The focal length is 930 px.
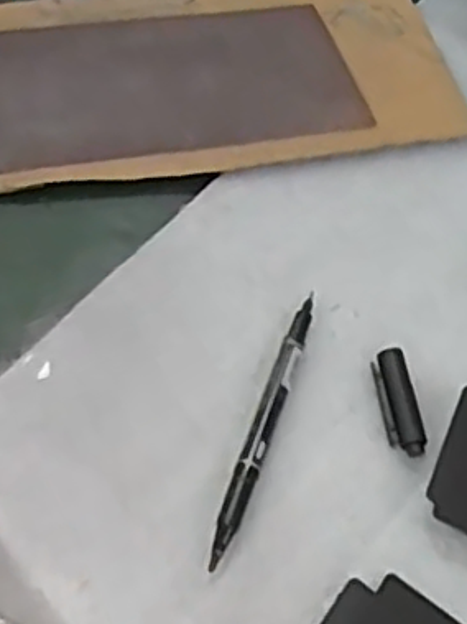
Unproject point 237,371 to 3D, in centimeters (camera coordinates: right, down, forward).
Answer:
(0.2, 2.5, 41.8)

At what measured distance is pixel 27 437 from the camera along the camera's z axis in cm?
40.4

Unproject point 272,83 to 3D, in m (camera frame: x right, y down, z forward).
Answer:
(0.021, -0.124, 0.496)

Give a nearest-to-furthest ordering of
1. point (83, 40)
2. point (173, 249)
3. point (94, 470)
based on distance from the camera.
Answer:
point (94, 470)
point (173, 249)
point (83, 40)

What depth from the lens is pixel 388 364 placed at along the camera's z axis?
1.354 ft

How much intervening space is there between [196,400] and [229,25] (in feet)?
0.72

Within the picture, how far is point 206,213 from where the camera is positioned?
0.45 m

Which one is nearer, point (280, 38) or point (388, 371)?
point (388, 371)

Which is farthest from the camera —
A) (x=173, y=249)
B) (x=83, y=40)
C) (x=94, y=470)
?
(x=83, y=40)

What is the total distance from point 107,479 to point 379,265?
0.15 meters

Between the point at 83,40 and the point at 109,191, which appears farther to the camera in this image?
the point at 83,40

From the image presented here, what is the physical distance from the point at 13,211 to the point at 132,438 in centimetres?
12.9

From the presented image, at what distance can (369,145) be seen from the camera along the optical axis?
1.556ft

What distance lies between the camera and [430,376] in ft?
1.39

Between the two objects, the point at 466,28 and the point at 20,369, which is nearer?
the point at 20,369

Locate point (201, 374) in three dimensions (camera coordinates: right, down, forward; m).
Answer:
(-0.014, 0.026, 0.417)

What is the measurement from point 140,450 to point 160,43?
0.22m

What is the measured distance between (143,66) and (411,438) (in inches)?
9.36

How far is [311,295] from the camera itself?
1.416ft

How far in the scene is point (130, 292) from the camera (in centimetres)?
43.5

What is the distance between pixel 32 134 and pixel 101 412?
5.89 inches

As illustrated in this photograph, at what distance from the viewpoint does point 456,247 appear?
448 mm

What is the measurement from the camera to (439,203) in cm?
45.9
